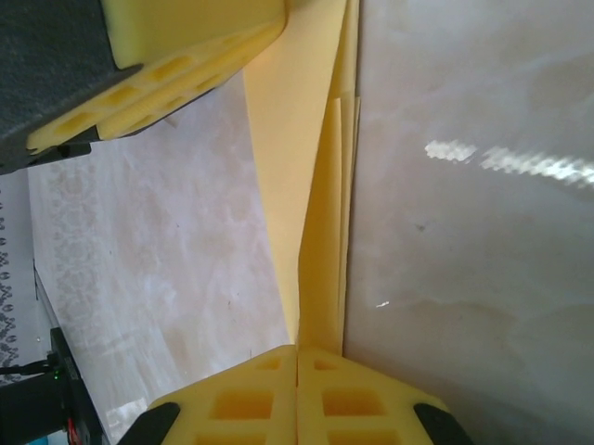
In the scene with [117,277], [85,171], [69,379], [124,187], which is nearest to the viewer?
[124,187]

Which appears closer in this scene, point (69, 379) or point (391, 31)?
point (391, 31)

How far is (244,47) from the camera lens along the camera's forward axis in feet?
0.279

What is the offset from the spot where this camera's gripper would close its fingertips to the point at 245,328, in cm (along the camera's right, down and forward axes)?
(-1.8, -0.1, 3.1)

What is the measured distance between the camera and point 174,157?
15.3 cm

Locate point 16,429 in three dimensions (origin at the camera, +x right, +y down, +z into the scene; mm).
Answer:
(-266, 193, 343)

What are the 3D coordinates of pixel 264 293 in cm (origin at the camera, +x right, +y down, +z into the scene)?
(-1.0, 2.1, 11.3)

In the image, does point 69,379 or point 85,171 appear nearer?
point 85,171

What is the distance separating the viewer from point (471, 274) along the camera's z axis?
6.5 cm

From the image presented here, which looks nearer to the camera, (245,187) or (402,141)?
(402,141)

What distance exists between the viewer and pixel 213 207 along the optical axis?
133mm

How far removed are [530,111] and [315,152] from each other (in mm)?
45

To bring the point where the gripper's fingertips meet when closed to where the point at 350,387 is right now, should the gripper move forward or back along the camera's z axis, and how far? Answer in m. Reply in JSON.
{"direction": "back", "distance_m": 0.023}

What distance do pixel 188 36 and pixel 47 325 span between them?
593 mm

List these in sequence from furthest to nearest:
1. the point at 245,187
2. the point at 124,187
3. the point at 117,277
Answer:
the point at 117,277
the point at 124,187
the point at 245,187

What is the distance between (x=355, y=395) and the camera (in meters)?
0.070

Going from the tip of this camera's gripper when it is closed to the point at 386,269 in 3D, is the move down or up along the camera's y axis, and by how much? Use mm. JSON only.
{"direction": "up", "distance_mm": 26}

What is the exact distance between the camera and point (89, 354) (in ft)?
1.074

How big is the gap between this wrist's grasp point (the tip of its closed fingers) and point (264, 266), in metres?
0.032

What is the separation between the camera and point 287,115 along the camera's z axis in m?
0.094

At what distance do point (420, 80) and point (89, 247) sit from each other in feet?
0.946

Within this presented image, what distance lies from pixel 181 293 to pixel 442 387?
0.394 ft

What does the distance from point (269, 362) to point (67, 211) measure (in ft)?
1.093

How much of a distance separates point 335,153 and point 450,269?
0.117 ft

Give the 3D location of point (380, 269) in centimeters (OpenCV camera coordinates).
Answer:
(1.8, 0.9, 8.0)

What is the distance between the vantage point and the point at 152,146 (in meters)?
0.170

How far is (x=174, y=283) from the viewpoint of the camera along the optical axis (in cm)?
16.5
